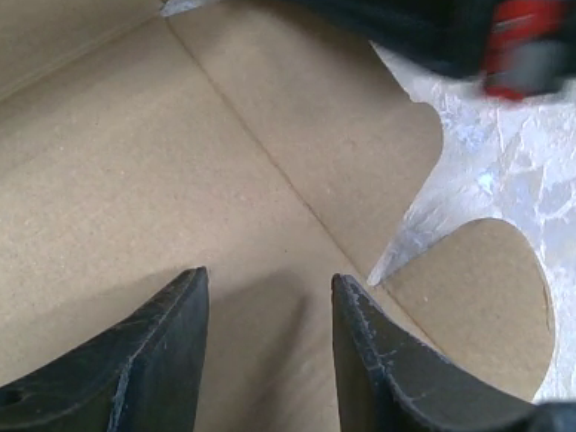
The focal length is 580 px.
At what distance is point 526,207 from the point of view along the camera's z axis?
20.6 centimetres

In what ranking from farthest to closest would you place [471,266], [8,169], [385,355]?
[471,266] > [8,169] > [385,355]

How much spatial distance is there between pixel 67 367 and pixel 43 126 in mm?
78

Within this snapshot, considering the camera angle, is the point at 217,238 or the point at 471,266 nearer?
the point at 217,238

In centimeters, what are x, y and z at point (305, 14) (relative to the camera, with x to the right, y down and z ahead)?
(0.6, -6.5, 18.3)

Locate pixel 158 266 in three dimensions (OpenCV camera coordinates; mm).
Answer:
(-33, 13, 150)

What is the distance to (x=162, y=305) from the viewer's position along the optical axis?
0.12 metres

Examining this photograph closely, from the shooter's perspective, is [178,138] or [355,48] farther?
[355,48]

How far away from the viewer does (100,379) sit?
0.08 metres

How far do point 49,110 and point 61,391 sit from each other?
3.51 inches

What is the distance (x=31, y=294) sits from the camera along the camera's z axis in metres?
0.14

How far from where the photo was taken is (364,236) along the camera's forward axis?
17.6 cm

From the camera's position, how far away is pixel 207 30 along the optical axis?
0.553ft

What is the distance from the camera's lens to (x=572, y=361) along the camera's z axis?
200 mm

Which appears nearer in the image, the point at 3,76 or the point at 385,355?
the point at 385,355

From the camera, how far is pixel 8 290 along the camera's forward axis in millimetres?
135

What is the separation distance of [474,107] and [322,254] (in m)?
0.08

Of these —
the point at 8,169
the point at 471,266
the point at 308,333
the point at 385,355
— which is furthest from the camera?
the point at 471,266

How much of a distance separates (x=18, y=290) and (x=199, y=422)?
0.05m

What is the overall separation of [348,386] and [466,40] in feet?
0.22

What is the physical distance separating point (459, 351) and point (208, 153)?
0.315ft

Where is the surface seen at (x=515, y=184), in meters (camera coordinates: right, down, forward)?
(0.082, -0.011, 0.206)

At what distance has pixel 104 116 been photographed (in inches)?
5.98
